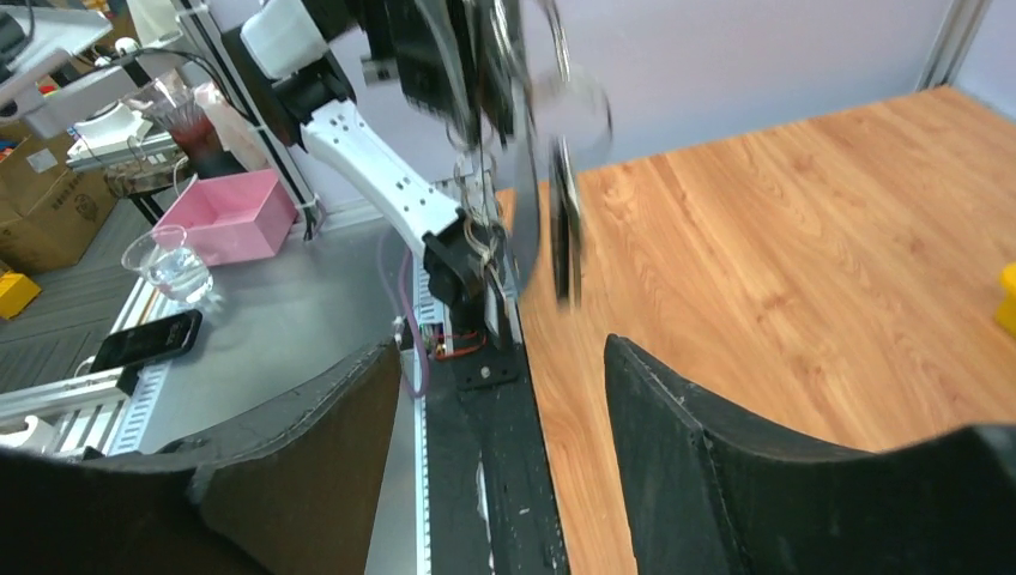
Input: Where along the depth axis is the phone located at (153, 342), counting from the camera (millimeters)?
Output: ~696 mm
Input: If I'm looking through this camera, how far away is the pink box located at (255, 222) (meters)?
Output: ~0.749 m
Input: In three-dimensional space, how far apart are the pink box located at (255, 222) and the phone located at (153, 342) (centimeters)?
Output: ~21.2 cm
